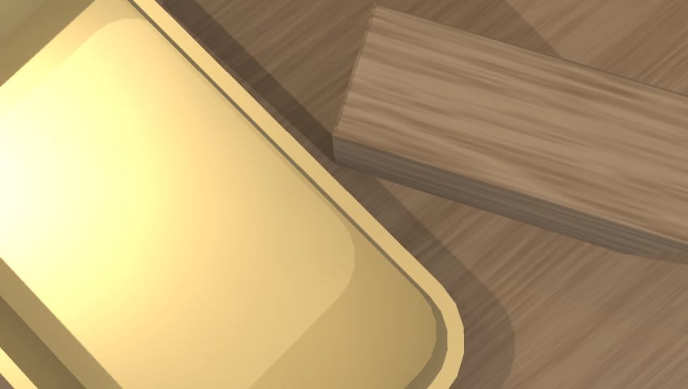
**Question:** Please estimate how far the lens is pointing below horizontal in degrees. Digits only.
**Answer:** 83

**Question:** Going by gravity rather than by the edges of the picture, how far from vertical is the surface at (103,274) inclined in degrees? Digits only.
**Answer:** 90

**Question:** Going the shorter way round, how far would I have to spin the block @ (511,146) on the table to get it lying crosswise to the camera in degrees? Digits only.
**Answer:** 17

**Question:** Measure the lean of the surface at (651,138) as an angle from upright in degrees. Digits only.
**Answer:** 90

